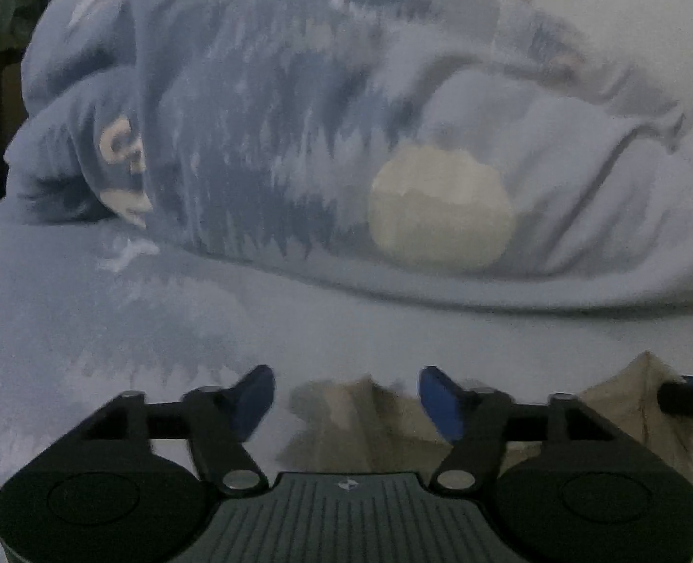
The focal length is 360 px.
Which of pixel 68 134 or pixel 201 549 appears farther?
pixel 68 134

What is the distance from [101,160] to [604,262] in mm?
383

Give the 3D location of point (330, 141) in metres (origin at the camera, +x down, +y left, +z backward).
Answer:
(-0.075, 0.009, -0.185)

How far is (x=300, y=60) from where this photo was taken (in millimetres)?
180

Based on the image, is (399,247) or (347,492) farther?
(399,247)

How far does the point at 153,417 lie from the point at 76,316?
0.377 ft

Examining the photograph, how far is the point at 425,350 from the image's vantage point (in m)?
0.147

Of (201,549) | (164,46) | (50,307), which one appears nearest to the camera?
(201,549)

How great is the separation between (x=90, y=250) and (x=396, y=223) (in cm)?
19.4

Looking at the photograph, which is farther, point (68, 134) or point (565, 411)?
point (68, 134)

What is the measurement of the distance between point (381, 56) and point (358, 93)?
30 millimetres

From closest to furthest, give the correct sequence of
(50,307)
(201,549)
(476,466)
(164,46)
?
(201,549) < (476,466) < (50,307) < (164,46)

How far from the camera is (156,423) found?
0.248 feet

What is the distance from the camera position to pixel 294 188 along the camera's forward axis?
7.96 inches

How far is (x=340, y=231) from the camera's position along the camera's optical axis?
208 mm

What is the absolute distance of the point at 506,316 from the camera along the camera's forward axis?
0.166 m

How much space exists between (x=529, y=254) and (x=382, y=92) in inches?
4.92

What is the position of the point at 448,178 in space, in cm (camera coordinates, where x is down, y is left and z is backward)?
(-5.4, -5.4, -18.1)

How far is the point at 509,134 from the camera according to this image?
0.561ft

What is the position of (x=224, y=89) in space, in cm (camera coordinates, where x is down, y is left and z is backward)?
(-11.5, 7.3, -18.7)

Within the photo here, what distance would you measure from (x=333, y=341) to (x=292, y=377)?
2.4cm

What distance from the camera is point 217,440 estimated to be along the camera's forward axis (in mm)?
70

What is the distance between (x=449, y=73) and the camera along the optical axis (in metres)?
0.176
